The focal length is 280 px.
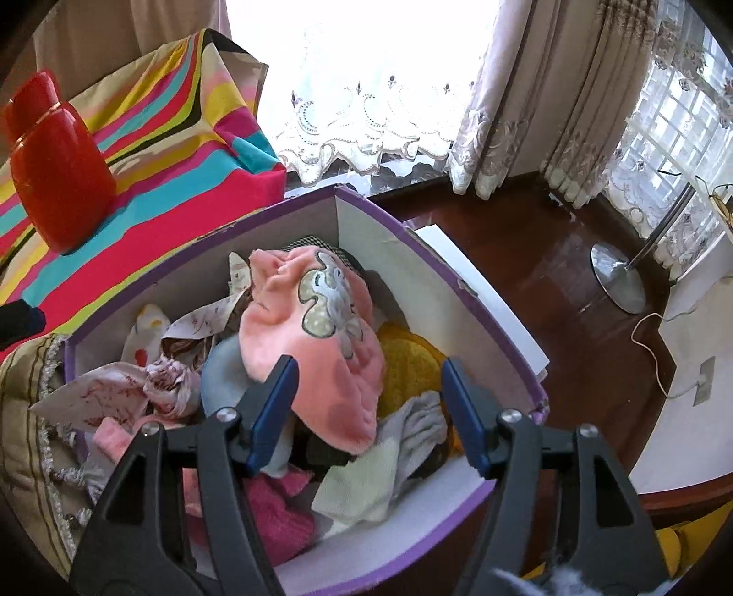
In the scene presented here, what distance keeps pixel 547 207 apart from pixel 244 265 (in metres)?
1.57

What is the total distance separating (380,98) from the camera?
2.530 ft

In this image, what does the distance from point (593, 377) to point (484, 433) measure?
1.15 metres

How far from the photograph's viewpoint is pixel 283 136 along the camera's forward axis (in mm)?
734

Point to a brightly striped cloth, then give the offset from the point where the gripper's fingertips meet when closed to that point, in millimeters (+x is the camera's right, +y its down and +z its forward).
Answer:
(183, 151), offset (-248, -220, 152)

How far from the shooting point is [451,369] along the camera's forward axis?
11.0cm

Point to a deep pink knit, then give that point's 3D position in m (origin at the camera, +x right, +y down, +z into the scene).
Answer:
[275,514], at (-0.071, 0.170, 0.154)

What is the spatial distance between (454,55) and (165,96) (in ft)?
2.97

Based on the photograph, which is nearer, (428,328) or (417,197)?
(428,328)

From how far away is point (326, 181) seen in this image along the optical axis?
1031mm

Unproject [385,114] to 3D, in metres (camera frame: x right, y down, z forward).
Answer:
(0.056, -0.597, 0.827)

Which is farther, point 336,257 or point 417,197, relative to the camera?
point 417,197

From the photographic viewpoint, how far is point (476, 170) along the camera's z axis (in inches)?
39.47

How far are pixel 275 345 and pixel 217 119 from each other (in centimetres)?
28.5

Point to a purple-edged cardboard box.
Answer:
(481, 317)

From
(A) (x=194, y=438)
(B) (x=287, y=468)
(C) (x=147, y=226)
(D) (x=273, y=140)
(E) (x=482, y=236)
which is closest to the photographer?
(A) (x=194, y=438)

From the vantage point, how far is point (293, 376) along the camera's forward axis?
0.372ft

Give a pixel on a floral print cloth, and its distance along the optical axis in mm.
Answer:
(170, 381), 144 mm

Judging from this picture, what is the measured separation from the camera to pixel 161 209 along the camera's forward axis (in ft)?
0.74

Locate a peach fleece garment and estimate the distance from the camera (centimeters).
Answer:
[321,349], 15.7 centimeters

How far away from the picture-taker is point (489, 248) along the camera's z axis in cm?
107.1

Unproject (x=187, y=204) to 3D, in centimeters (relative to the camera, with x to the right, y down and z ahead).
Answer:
(-18.1, -8.4, 22.8)

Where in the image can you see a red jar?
(60,174)
